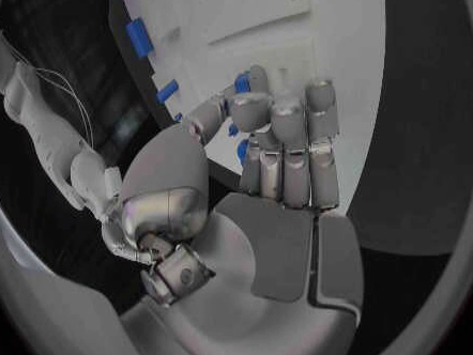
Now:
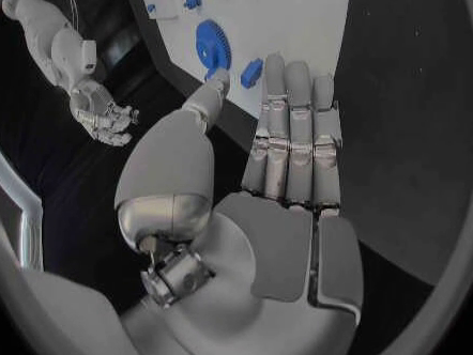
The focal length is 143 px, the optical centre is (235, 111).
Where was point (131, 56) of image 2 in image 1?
[141, 134]
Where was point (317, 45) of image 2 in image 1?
[348, 163]
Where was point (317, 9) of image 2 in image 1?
[349, 145]
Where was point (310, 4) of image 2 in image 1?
[344, 143]
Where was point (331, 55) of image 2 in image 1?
[357, 166]
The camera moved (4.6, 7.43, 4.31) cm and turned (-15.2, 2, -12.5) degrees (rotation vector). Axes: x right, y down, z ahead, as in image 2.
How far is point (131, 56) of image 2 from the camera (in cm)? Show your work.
In image 1: (141, 134)
Lens distortion: too large to triangulate
Depth: about 102.3 cm
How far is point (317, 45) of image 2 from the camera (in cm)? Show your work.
In image 1: (348, 163)
Lens distortion: too large to triangulate
Depth: about 9.2 cm
